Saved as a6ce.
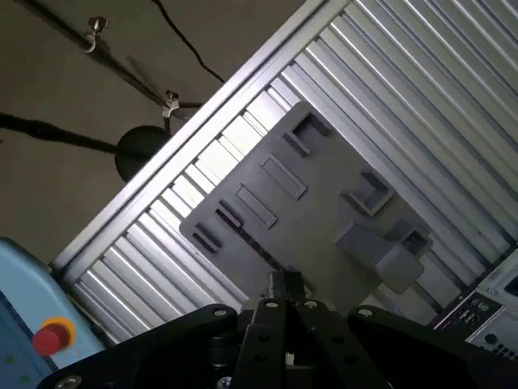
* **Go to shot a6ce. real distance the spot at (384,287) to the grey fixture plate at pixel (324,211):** 11.9 cm
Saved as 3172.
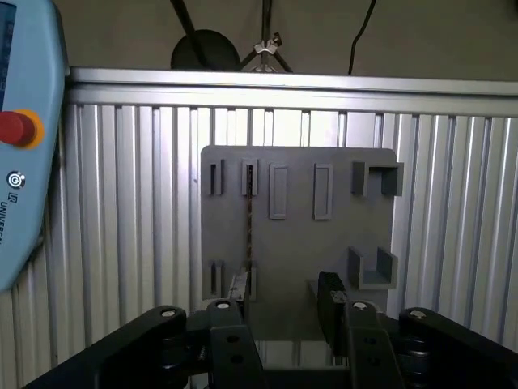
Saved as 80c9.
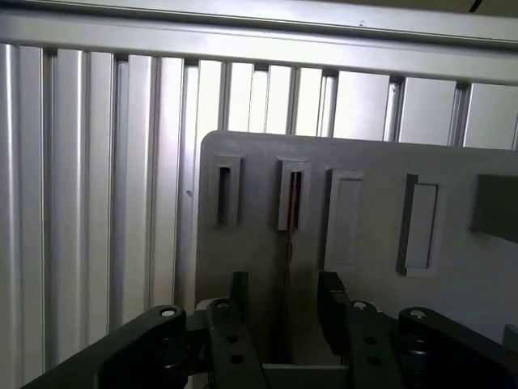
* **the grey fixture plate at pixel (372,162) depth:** 18.0 cm
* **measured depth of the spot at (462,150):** 18.1 cm
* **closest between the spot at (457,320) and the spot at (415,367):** The spot at (415,367)
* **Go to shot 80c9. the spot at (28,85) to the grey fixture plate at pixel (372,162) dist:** 20.0 cm
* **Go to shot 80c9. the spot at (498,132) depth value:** 18.7 cm
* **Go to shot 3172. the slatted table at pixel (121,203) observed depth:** 34.7 cm
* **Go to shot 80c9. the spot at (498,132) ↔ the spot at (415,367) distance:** 15.4 cm
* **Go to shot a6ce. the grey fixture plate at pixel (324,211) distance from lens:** 36.7 cm
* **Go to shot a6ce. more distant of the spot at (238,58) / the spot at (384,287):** The spot at (238,58)
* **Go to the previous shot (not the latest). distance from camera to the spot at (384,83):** 33.7 cm
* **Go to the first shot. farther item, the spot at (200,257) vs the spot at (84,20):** The spot at (84,20)
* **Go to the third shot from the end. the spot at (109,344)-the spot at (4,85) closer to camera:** The spot at (109,344)
